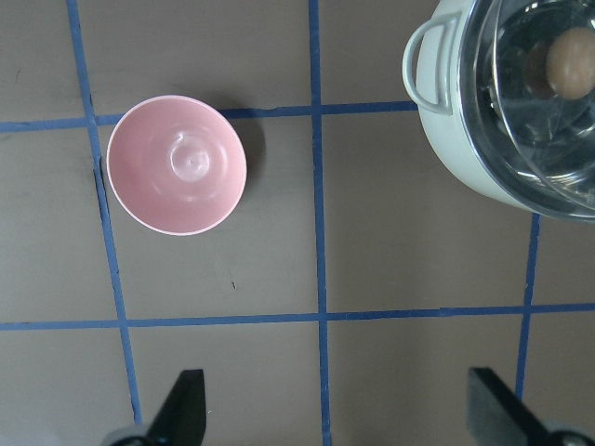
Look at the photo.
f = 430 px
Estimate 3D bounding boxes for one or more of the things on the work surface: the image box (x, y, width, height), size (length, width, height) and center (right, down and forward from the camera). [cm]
- pink bowl: [107, 96, 139, 139]; [13.0, 12.8, 5.3]; [-11.6, -5.9, 44.0] cm

